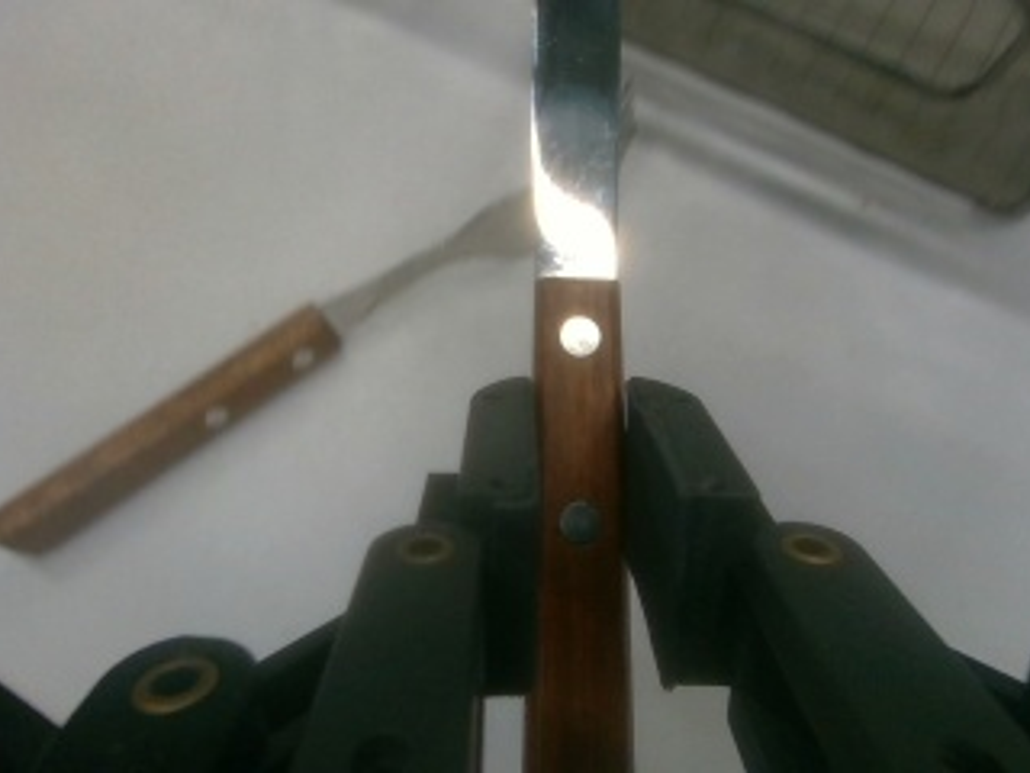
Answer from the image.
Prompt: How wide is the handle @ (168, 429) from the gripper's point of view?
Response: 0.014m

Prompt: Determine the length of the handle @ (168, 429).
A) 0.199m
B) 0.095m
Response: B

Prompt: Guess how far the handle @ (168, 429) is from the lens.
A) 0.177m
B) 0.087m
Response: A

